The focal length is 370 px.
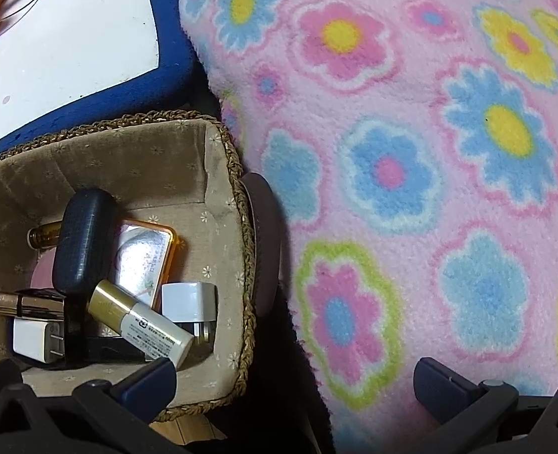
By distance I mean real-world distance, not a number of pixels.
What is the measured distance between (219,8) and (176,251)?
0.190 meters

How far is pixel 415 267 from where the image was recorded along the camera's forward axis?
0.512 feet

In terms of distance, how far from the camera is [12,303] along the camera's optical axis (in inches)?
8.92

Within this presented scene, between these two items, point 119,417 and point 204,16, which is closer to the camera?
point 119,417

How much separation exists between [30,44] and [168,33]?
18.3 centimetres

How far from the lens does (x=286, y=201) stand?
0.202 m

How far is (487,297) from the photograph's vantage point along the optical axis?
0.473 ft

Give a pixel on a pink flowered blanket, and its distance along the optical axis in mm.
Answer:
[488,164], 156 mm

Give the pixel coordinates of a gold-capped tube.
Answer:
[138, 316]

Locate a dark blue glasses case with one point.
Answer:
(84,239)

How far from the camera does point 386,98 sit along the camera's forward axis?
6.96 inches

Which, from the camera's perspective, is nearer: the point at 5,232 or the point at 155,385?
the point at 155,385

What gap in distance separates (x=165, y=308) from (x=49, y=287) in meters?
0.114

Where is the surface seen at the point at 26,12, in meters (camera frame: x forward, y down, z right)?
(0.335, -0.284, -0.322)

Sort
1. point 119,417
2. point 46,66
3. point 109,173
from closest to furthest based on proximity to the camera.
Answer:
point 119,417 < point 109,173 < point 46,66

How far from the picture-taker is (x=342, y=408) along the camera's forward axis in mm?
168

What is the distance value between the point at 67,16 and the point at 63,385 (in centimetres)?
37.8

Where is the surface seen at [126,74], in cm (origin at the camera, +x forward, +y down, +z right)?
(28.7, -13.6, -13.2)

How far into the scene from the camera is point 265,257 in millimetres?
186

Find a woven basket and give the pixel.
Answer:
[218,220]

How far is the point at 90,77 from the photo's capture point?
0.288 meters
